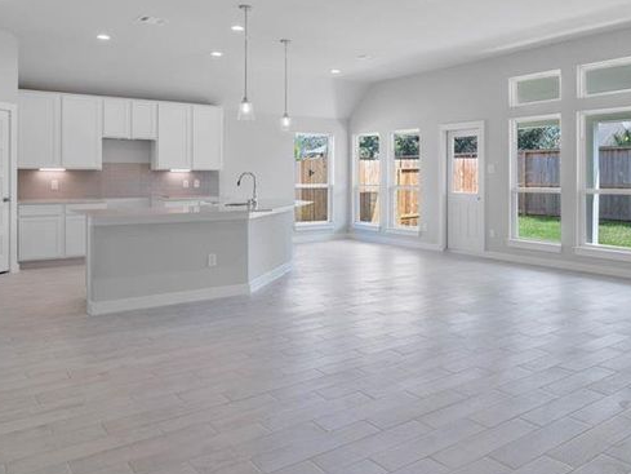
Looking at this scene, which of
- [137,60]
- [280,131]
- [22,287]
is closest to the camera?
[22,287]

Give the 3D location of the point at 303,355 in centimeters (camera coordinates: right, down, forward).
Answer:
(-6, 79, 408)

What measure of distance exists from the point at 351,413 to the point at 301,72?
7.35 metres

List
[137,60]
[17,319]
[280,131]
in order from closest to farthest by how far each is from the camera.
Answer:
[17,319] → [137,60] → [280,131]

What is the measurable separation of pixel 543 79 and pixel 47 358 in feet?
21.6

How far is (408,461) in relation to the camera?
2.57m

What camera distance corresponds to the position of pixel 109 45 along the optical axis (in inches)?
306

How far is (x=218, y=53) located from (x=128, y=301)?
403 cm

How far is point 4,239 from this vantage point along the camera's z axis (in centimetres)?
772

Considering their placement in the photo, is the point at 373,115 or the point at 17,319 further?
the point at 373,115

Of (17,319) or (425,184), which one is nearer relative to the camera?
(17,319)

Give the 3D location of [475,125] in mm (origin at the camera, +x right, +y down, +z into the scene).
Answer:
(2464, -1706, 8529)

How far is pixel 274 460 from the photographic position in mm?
2666

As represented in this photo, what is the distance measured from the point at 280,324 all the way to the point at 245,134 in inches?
236

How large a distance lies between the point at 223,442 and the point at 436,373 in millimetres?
1371

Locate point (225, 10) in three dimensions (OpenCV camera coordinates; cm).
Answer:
(-93, -238, 607)

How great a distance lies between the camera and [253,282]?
6249 mm

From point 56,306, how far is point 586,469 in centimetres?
494

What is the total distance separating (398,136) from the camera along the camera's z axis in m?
10.4

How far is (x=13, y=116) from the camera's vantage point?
7.65 meters

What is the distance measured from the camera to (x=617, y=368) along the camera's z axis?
11.6 feet

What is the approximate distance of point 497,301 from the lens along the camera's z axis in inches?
216

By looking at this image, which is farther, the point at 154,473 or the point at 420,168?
the point at 420,168
